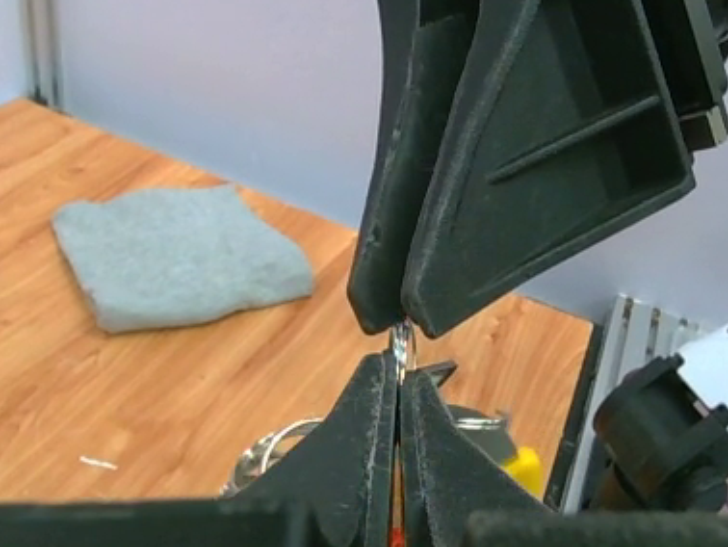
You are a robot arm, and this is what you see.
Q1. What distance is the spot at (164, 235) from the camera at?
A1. 70.6 cm

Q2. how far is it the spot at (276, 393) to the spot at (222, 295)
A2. 10.5 cm

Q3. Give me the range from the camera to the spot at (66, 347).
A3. 60.2 cm

